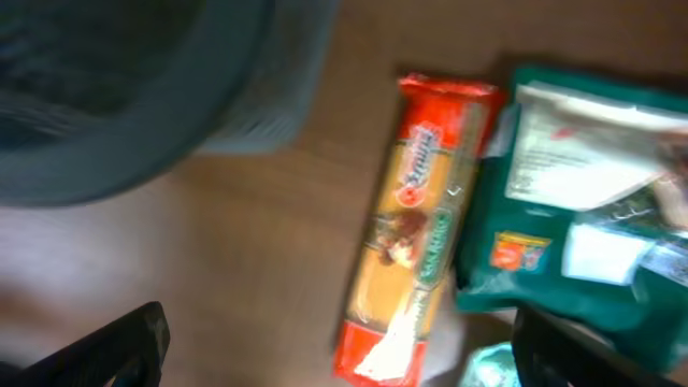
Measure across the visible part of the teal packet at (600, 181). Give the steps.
Actual size ≈ 21.3 cm
Opposite edges: (567, 317), (625, 85)
Apparent size = sqrt((625 - 567)^2 + (317 - 85)^2) = 239 px
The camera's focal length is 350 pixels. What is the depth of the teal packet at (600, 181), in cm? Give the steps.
Depth = focal length * actual size / apparent size = 350 * 21.3 / 239 = 31.2 cm
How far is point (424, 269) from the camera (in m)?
0.330
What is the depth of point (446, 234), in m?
0.330
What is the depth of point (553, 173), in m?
0.278
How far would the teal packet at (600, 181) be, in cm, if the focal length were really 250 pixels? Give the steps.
Depth = focal length * actual size / apparent size = 250 * 21.3 / 239 = 22.3 cm
